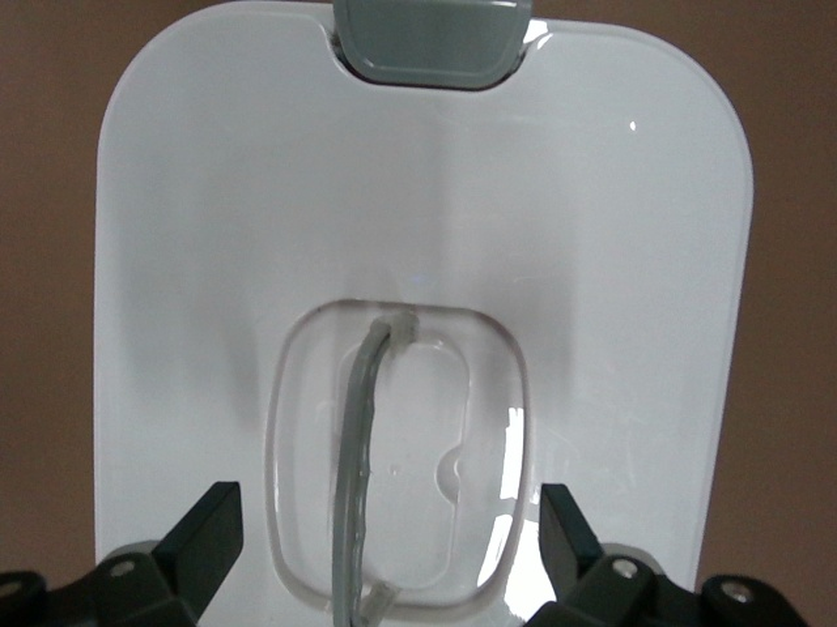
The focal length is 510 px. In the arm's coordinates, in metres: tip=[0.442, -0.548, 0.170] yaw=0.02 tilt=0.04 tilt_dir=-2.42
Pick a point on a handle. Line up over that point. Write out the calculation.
Handle: at (362, 431)
Going straight down, the gripper lands at: (397, 475)
Error right in the picture ≈ -0.012 m
Error up in the picture ≈ 0.019 m
Picture right, in the arm's axes = (cos(yaw), sin(yaw)) = (cos(0.02), sin(0.02)) = (1.000, 0.020)
Picture up, in the arm's axes = (-sin(yaw), cos(yaw)) = (-0.020, 1.000)
Move = error right · picture right + error up · picture up = -0.012 · (1.000, 0.020) + 0.019 · (-0.020, 1.000) = (-0.012, 0.019) m
Goal = tip + move = (0.442, -0.548) + (-0.012, 0.019) = (0.430, -0.529) m
Distance to move = √((-0.012)² + 0.019²) = 0.022 m
Lined up already (within 0.02 m)? 0.022 ≥ 0.02, so no
